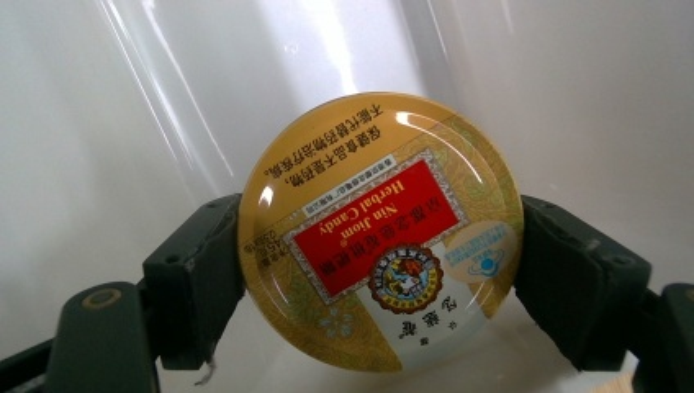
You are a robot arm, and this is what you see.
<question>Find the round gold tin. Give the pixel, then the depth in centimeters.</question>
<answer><382, 230>, 7.3 centimeters</answer>
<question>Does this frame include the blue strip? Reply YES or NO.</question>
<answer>NO.</answer>
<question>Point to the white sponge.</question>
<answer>Not in view.</answer>
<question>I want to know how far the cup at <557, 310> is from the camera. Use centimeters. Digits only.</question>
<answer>No cup in view.</answer>
